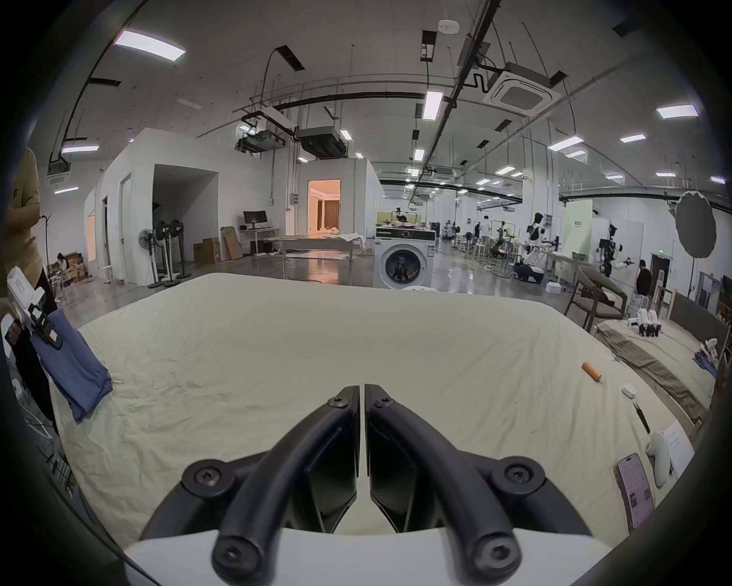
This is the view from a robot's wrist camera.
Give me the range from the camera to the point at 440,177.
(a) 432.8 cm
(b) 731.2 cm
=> b
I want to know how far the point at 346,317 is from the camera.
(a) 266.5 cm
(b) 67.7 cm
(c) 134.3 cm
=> b
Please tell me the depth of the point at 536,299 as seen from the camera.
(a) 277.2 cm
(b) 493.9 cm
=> a
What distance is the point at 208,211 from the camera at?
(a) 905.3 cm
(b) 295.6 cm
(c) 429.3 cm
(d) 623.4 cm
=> c
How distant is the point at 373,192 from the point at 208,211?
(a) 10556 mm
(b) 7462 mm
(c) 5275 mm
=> c
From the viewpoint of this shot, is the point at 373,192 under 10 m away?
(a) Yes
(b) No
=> a
